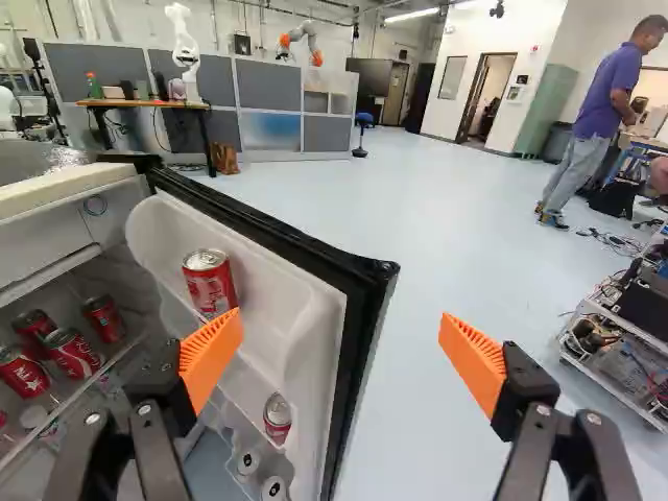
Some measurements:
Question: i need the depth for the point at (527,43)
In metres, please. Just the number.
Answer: 5.281

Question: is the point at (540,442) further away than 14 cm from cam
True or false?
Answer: False.

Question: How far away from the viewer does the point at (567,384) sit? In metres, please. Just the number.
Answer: 1.049

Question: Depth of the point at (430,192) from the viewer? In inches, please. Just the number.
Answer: 125.4

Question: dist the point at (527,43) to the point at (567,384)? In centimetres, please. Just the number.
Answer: 746.9

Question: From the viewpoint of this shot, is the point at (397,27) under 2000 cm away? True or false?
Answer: True.

